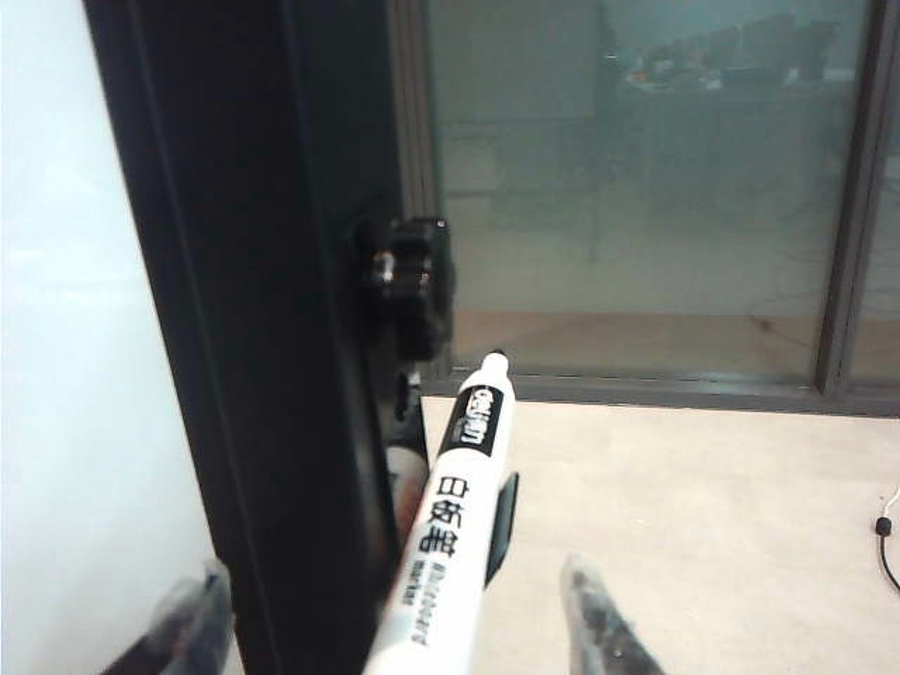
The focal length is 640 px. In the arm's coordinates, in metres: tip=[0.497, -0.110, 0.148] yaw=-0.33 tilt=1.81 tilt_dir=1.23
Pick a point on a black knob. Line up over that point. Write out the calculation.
Black knob: at (409, 274)
Going straight down, the gripper lands at: (401, 630)
Offset right in the picture ≈ 0.002 m
Offset up in the picture ≈ 0.018 m
Picture right, in the arm's axes = (cos(yaw), sin(yaw)) = (cos(-0.33), sin(-0.33)) = (0.946, -0.324)
Picture up, in the arm's axes = (-sin(yaw), cos(yaw)) = (0.324, 0.946)
Move = offset right · picture right + offset up · picture up = 0.002 · (0.946, -0.324) + 0.018 · (0.324, 0.946) = (0.008, 0.016) m
Goal = tip + move = (0.497, -0.110) + (0.008, 0.016) = (0.505, -0.094) m
Distance to move = √(0.008² + 0.016²) = 0.018 m
Lined up before the move (within 0.02 m)? 0.018 < 0.02, so yes
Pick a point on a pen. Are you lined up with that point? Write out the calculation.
Pen: at (457, 521)
Going straight down, the gripper lands at: (401, 630)
Offset right in the picture ≈ 0.008 m
Offset up in the picture ≈ 0.024 m
Picture right, in the arm's axes = (cos(yaw), sin(yaw)) = (cos(-0.33), sin(-0.33)) = (0.946, -0.324)
Picture up, in the arm's axes = (-sin(yaw), cos(yaw)) = (0.324, 0.946)
Move = offset right · picture right + offset up · picture up = 0.008 · (0.946, -0.324) + 0.024 · (0.324, 0.946) = (0.015, 0.020) m
Goal = tip + move = (0.497, -0.110) + (0.015, 0.020) = (0.512, -0.090) m
Distance to move = √(0.015² + 0.020²) = 0.025 m
Lined up (within 0.02 m)? 0.025 ≥ 0.02, so no
